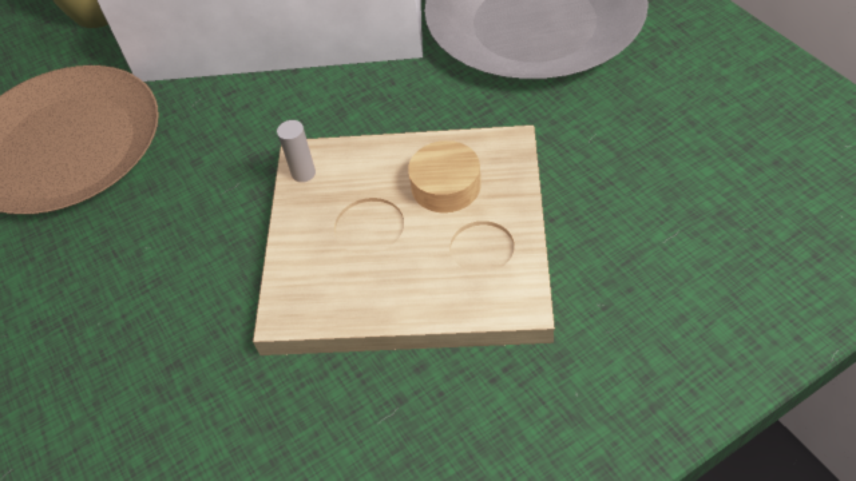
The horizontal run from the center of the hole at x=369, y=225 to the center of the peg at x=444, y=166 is 61 mm.
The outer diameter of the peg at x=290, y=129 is 18 mm.
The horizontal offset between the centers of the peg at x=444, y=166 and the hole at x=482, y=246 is 58 mm.
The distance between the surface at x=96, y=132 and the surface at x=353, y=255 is 258 mm.
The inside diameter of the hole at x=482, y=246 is 42 mm.
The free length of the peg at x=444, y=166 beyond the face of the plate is 19 mm.
